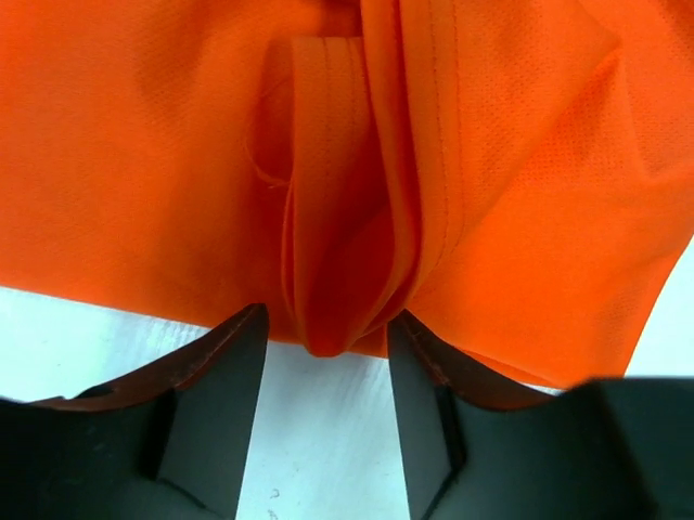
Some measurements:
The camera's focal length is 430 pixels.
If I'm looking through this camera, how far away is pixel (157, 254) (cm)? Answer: 14.0
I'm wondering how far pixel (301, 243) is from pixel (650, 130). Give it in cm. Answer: 11.5
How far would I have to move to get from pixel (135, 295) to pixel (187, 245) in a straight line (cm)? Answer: 2.6
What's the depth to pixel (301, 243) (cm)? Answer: 11.6
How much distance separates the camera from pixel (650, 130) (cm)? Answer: 13.2
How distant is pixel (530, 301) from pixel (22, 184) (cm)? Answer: 17.5
